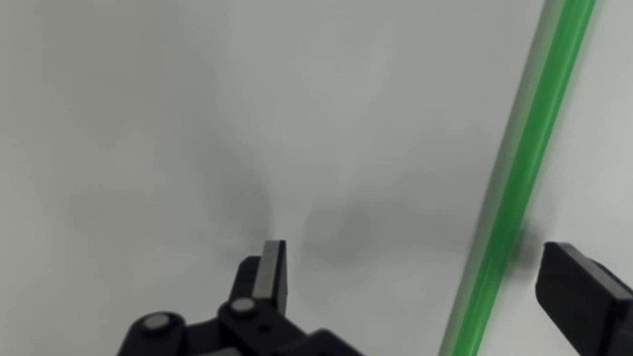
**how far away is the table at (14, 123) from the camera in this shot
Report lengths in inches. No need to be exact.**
Approximately 6 in

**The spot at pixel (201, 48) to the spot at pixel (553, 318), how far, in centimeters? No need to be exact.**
Approximately 14 cm

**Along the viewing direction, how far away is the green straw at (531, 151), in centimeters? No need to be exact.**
Approximately 15 cm

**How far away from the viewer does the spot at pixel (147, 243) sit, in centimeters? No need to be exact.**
Approximately 17 cm

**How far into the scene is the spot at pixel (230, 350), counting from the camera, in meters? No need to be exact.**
Approximately 0.11 m

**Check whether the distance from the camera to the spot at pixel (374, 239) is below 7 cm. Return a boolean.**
False

